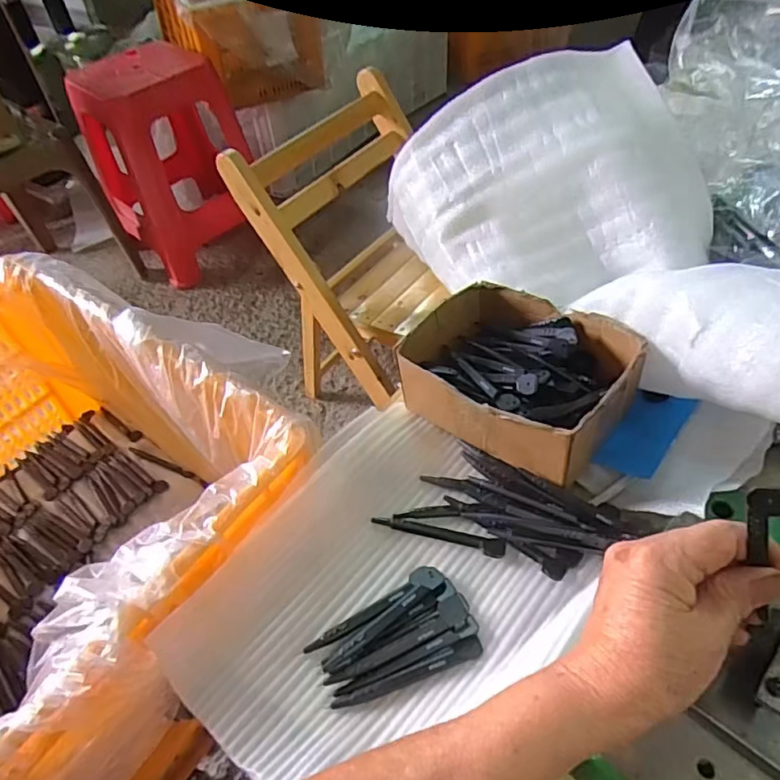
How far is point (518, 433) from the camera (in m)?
0.439
